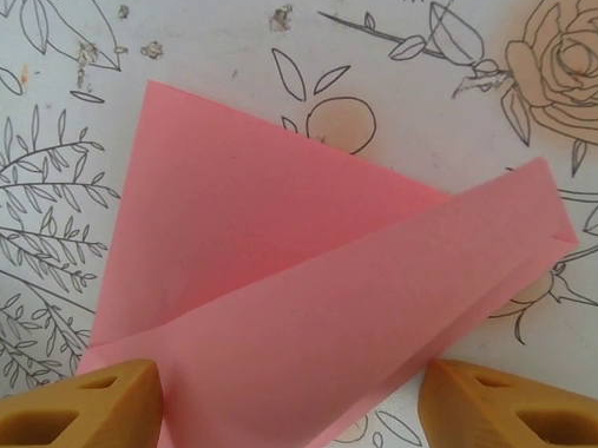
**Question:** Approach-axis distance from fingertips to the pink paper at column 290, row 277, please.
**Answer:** 0.2 inches.

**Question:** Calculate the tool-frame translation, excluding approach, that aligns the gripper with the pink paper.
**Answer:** 0.0 inches left, 0.8 inches up.

